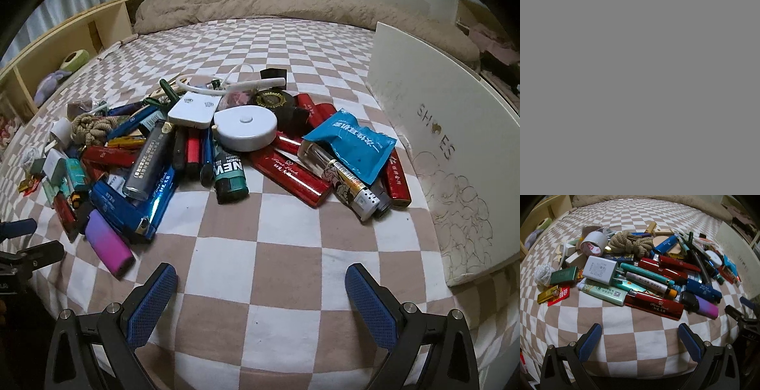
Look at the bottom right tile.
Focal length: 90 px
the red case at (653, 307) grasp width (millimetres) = 23
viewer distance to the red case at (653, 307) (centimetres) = 11.6
